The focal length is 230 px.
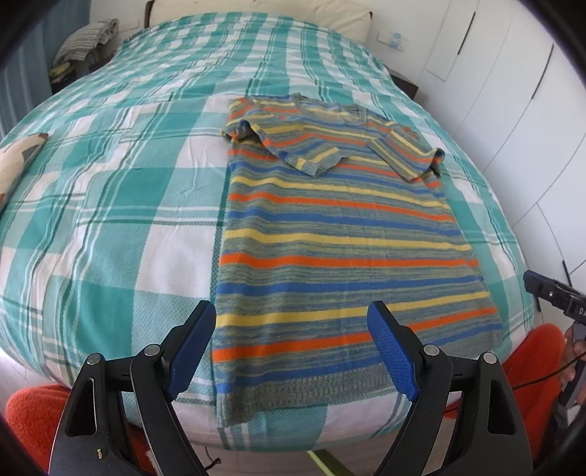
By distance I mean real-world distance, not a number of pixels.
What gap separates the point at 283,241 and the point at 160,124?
0.317 meters

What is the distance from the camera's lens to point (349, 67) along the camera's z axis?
2.865ft

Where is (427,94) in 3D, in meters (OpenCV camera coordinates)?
(1.168, -1.254, 1.350)

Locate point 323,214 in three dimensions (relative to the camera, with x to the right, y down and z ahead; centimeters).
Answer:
(3.8, -3.2, 25.5)

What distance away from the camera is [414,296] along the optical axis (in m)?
0.219

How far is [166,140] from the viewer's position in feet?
0.960

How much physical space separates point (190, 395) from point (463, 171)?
25.83 inches

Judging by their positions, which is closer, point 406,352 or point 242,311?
point 406,352

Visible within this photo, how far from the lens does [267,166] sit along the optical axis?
0.945 feet

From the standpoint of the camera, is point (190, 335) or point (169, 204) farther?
point (169, 204)

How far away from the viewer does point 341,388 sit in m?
0.165

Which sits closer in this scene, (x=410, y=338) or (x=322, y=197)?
(x=410, y=338)

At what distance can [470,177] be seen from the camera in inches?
16.24

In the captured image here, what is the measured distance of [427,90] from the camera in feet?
4.371

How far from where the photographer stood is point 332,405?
16.1 cm

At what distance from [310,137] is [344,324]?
0.954 feet

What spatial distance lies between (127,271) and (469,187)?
24.67 inches
